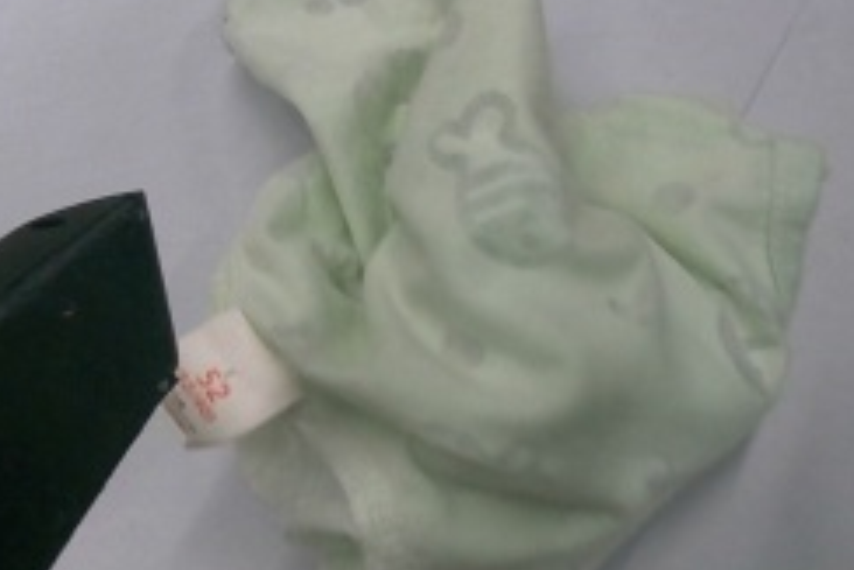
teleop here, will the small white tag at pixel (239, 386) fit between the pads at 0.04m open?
yes

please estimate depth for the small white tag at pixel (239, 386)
The small white tag at pixel (239, 386) sits 13.1cm from the camera.

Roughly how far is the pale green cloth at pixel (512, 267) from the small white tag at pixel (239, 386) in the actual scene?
The 3D distance between the pale green cloth at pixel (512, 267) and the small white tag at pixel (239, 386) comes to 5.1cm.

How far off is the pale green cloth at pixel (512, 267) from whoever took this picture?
In this image, the depth of the pale green cloth at pixel (512, 267) is roughly 12.9cm.

